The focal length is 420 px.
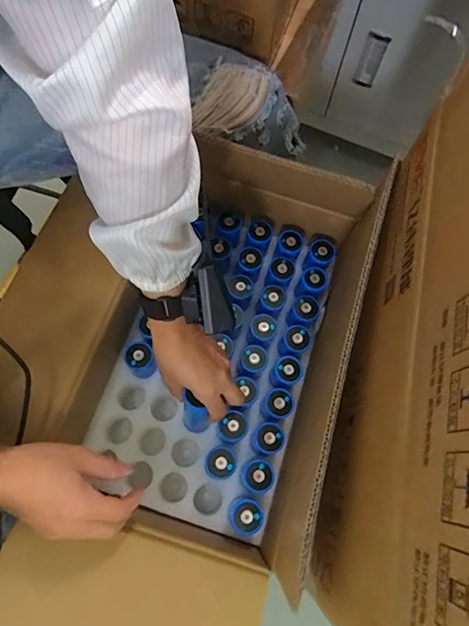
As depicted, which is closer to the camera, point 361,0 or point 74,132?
point 74,132

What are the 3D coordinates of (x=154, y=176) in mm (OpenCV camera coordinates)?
(-64, -109, 333)

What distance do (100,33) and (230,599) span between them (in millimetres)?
488

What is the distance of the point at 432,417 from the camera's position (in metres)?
0.248

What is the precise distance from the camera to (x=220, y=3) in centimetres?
52.6

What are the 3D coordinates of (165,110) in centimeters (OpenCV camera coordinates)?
(-4.9, -14.2, 29.4)

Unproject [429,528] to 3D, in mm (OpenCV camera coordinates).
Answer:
(104, 115, 221)

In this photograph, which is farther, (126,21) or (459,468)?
(126,21)

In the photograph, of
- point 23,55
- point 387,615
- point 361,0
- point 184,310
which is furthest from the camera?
point 361,0

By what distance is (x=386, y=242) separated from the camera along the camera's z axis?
0.453 metres

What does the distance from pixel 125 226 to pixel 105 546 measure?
33.1 centimetres

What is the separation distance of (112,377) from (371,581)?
0.431 metres

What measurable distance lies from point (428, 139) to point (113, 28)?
0.307m

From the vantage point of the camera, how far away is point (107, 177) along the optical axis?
0.332 meters

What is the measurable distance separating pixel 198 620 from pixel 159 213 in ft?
1.254

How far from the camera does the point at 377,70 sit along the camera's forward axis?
863mm

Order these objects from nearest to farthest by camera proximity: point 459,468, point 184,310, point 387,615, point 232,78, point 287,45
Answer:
point 459,468 < point 387,615 < point 184,310 < point 232,78 < point 287,45

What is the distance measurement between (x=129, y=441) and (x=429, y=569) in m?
0.457

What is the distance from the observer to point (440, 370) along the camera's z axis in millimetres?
252

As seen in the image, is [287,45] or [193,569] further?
[287,45]

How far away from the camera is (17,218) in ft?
1.737

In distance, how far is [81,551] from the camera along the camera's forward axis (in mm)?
428

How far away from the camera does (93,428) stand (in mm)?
590
